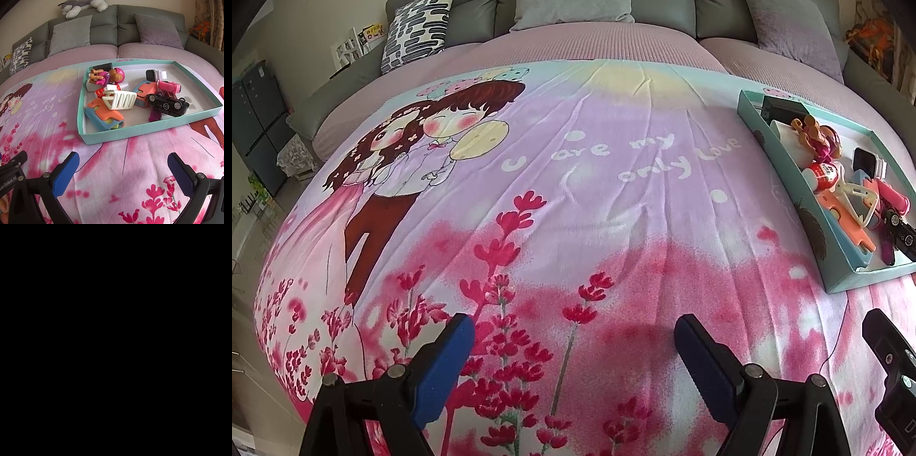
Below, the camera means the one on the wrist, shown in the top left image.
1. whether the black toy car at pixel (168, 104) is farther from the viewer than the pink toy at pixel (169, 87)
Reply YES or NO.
NO.
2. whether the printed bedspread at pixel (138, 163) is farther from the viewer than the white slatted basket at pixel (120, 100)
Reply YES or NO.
NO.
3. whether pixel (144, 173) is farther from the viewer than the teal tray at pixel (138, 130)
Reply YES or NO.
NO.
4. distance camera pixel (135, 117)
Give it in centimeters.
17.8 centimeters.
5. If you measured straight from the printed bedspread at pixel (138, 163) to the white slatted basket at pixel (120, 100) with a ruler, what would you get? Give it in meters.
0.096 meters.
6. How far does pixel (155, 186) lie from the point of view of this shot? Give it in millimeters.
99 millimeters.
